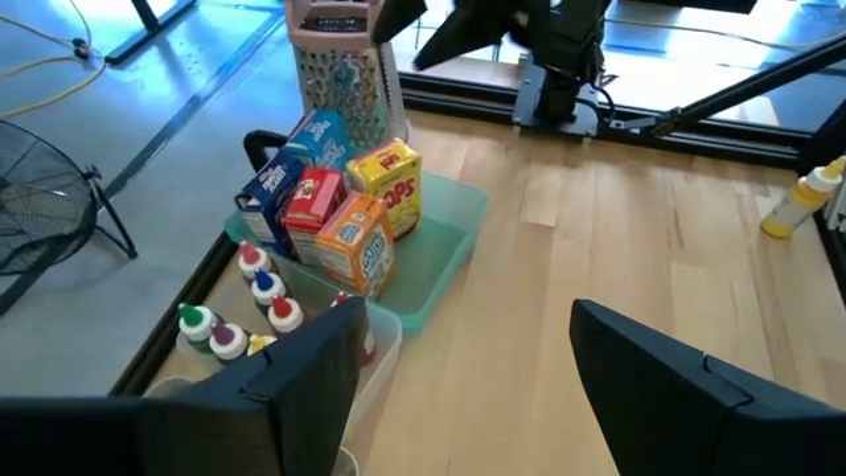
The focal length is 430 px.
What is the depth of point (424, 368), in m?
0.446
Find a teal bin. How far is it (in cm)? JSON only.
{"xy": [432, 250], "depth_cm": 53.4}
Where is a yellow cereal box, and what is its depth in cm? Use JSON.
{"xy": [384, 171], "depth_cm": 44.5}
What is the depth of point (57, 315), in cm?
143.4
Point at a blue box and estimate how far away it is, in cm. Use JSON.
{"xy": [319, 140], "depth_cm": 47.2}
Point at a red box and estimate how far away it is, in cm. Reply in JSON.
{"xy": [321, 192], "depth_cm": 42.4}
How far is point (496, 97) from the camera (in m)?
0.716
